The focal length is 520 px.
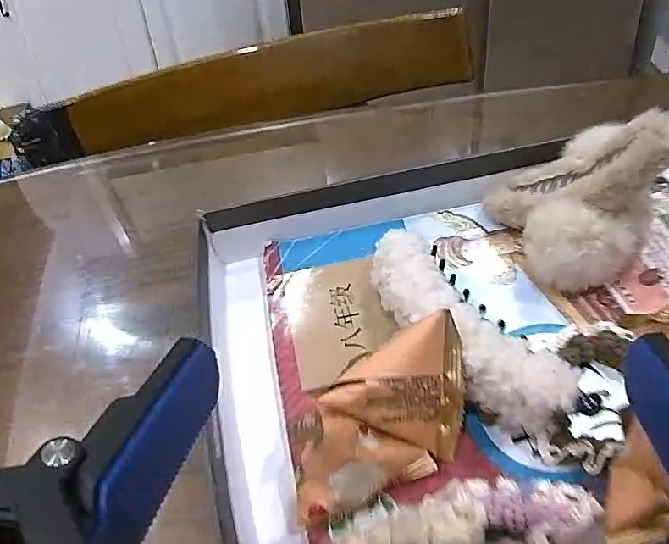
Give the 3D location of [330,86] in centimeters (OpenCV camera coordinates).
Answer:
(-0.7, -17.3, 46.8)

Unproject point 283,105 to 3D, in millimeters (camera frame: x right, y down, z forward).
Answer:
(-51, -155, 474)

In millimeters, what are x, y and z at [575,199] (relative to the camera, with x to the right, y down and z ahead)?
(114, -33, 227)

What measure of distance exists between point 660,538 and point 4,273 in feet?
1.312

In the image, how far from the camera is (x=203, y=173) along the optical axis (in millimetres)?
364

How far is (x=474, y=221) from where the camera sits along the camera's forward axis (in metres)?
0.287

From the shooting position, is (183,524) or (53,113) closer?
(183,524)

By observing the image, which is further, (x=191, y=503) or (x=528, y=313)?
(x=528, y=313)

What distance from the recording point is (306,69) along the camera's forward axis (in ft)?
1.513

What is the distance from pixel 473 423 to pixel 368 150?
0.213 metres

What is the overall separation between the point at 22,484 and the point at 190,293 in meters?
0.228

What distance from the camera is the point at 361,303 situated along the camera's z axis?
0.262m

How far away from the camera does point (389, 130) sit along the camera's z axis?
14.59 inches

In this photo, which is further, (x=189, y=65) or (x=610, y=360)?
(x=189, y=65)

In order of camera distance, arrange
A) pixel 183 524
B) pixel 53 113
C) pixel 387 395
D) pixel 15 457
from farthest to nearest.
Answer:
pixel 53 113
pixel 15 457
pixel 183 524
pixel 387 395

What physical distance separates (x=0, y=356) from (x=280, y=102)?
0.332 meters

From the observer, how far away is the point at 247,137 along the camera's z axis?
0.386m

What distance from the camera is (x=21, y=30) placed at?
1.310 meters

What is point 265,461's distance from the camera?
0.716 feet

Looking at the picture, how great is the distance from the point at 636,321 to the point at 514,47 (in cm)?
114.6

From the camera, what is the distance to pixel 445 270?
0.268 metres

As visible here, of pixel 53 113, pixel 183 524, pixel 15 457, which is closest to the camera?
pixel 183 524
